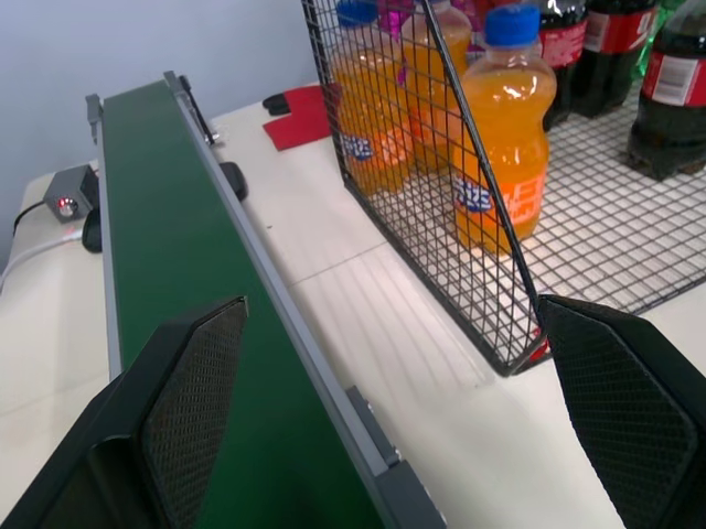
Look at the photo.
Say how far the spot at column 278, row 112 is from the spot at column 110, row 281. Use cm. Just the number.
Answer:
36.7
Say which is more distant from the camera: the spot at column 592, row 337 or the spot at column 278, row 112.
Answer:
spot at column 278, row 112
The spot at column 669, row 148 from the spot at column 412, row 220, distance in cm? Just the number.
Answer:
20.1
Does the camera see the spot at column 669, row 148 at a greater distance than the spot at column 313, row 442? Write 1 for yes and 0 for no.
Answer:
1
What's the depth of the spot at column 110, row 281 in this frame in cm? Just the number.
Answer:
26.0
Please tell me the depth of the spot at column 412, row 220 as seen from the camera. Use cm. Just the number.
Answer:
36.2
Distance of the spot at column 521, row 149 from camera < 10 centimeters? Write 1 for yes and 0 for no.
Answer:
0
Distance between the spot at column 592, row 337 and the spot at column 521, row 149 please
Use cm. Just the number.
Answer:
20.9
